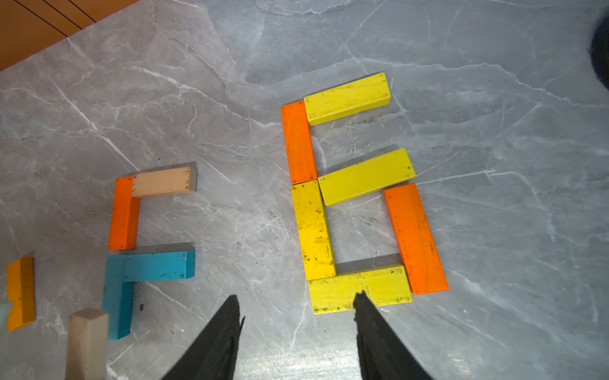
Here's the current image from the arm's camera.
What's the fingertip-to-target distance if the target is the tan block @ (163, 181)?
255 millimetres
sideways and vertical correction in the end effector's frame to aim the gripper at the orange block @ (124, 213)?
left: 230 millimetres, down: 68 millimetres
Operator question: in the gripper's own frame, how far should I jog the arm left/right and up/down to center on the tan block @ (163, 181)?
left: 175 millimetres, down: 30 millimetres
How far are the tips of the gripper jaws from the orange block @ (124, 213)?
295 millimetres
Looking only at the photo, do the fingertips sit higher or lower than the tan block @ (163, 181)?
lower
